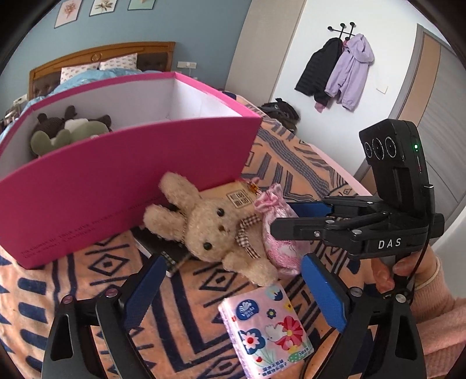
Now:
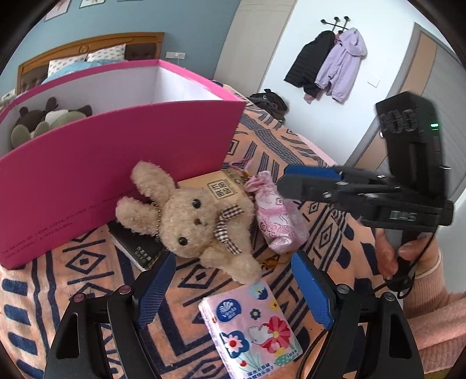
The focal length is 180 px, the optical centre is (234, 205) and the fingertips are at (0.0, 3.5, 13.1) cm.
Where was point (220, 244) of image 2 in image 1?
[240, 250]
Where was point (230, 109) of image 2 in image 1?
[248, 125]
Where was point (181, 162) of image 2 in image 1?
[202, 173]
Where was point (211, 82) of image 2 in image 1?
[226, 95]
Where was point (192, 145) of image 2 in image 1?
[213, 158]
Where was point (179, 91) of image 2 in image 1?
[197, 104]
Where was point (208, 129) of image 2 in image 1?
[229, 143]
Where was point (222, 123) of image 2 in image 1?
[240, 138]
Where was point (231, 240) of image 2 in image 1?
[250, 246]
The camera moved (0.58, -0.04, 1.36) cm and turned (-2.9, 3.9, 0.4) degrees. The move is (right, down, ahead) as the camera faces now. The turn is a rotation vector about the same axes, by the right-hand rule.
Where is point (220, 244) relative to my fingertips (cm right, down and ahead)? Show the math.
In image 1: (240, 250)
Lens distortion: small
Without the rotation = (240, 250) rotated by (2.9, -3.9, -0.4) degrees = (228, 240)
Shift in x = 228 - 220 = 8 px, too small to triangulate
Depth by eye ≈ 13.1 cm
Right of the camera = (x - centre x) * depth / focal length = (220 - 234) * 13.1 / 180 = -1.0 cm
Down from the camera = (y - centre y) * depth / focal length = (244 - 205) * 13.1 / 180 = 2.8 cm
Offset = (right, down, depth) - fingertips = (-1.0, 2.8, 13.1) - (0.0, 3.5, 13.1) = (-1.0, -0.7, 0.0) cm
Between the fingers? yes
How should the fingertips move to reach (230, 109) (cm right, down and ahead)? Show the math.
In image 1: (248, 125)
Lens distortion: too large to triangulate
Depth by eye ≈ 14.7 cm
Right of the camera ≈ -0.3 cm
Down from the camera ≈ -8.8 cm
Offset = (right, down, depth) - fingertips = (-0.3, -8.8, 14.7) - (0.0, 3.5, 13.1) = (-0.3, -12.3, 1.6) cm
Between the fingers? no
